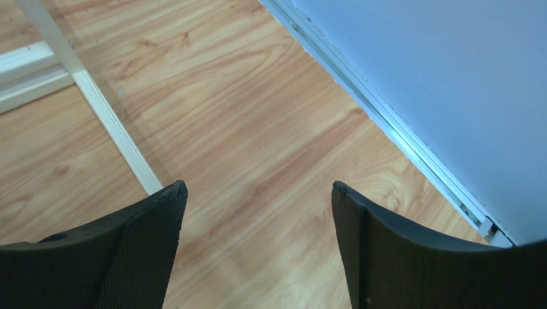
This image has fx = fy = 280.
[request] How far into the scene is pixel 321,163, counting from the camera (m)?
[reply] Around 0.269 metres
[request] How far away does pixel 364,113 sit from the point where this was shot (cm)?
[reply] Around 30.1 centimetres
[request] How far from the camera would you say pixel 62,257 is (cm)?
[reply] Around 6.1 centimetres
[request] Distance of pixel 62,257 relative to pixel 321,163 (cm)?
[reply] Around 22.9 centimetres
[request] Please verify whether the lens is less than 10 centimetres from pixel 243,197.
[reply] No
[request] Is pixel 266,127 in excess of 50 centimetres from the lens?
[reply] No
